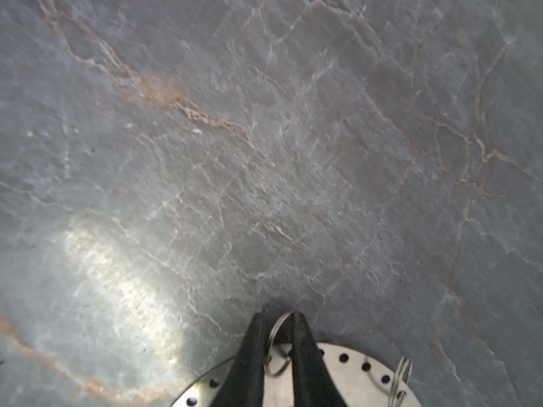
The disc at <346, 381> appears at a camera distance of 4.0 in.
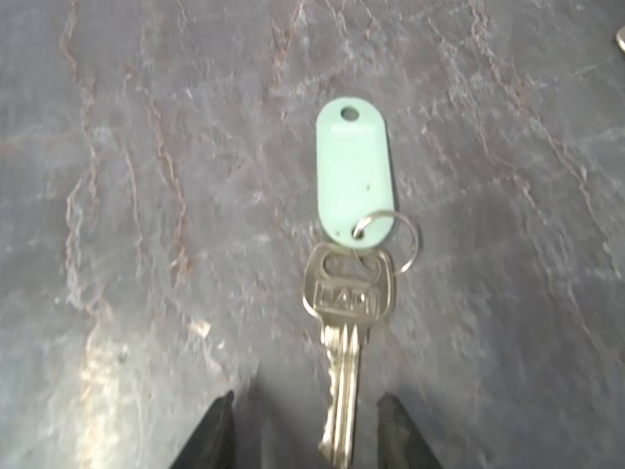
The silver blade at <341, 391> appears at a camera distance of 4.1 in.
